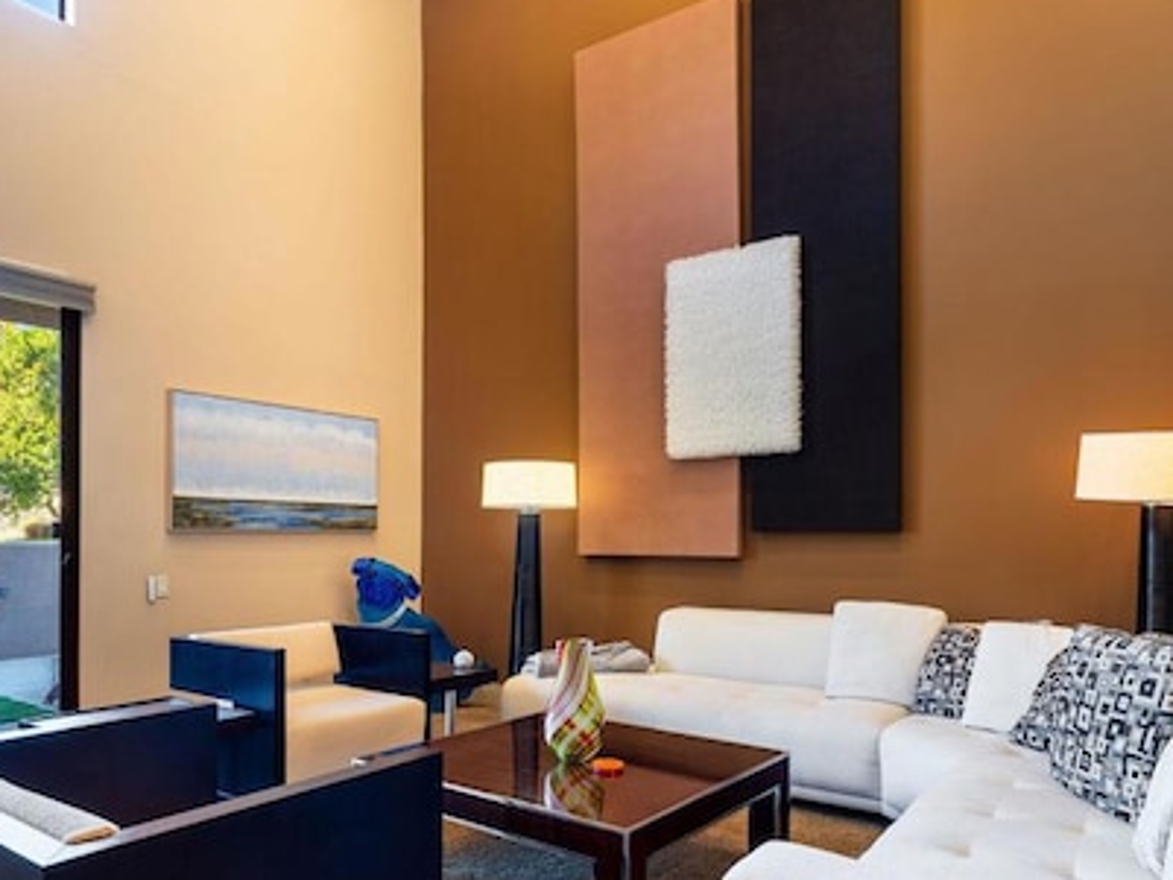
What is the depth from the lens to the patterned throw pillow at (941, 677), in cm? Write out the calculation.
Edge pixels: (957, 622), (935, 716)
Physical size parallel to the image plane ≈ 38.5 cm
Apparent size = √((957 − 935)² + (716 − 622)²) = 97 px
Focal length ≈ 880 px
Depth = focal length × physical size / apparent size = 880 × 38.5 / 97 = 349.3 cm
